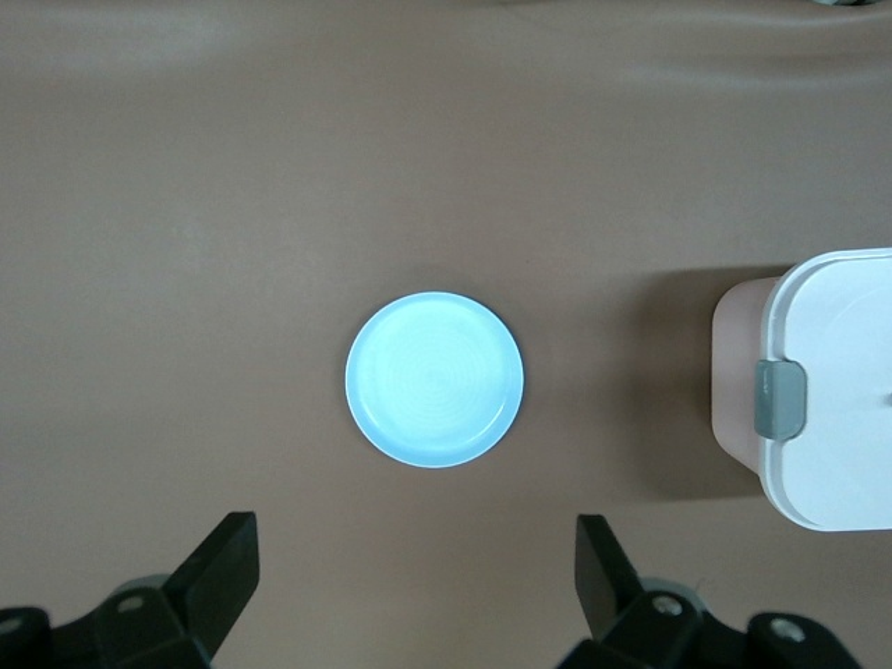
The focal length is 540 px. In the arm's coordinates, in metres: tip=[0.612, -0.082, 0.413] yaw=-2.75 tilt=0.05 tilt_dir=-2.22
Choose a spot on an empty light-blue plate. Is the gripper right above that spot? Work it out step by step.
Empty light-blue plate: pixel (434, 378)
Where the gripper would land: (424, 375)
Gap right in the image: about 0.011 m
Gap up in the image: about -0.003 m
Image right, in the arm's axes = (cos(yaw), sin(yaw)) = (cos(-2.75), sin(-2.75)) = (-0.924, -0.382)
Image up, in the arm's axes = (-sin(yaw), cos(yaw)) = (0.382, -0.924)
Move = gap right * image right + gap up * image up = 0.011 * (-0.924, -0.382) + (-0.003) * (0.382, -0.924) = (-0.011, -0.001) m
Target = tip + move = (0.612, -0.082) + (-0.011, -0.001) = (0.601, -0.083) m
Length of the move = sqrt((-0.011)^2 + (-0.001)^2) = 0.011 m
Lined up (within 0.02 m)? 0.011 < 0.02, so yes
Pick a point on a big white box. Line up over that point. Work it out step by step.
Big white box: pixel (836, 390)
Where the gripper would land: (424, 375)
Gap right in the image: about 0.338 m
Gap up in the image: about -0.003 m
Image right, in the arm's axes = (cos(yaw), sin(yaw)) = (cos(-2.75), sin(-2.75)) = (-0.924, -0.382)
Image up, in the arm's axes = (-sin(yaw), cos(yaw)) = (0.382, -0.924)
Move = gap right * image right + gap up * image up = 0.338 * (-0.924, -0.382) + (-0.003) * (0.382, -0.924) = (-0.313, -0.126) m
Target = tip + move = (0.612, -0.082) + (-0.313, -0.126) = (0.299, -0.208) m
Length of the move = sqrt((-0.313)^2 + (-0.126)^2) = 0.337 m
Lined up before moving (within 0.02 m)? 0.337 >= 0.02, so no
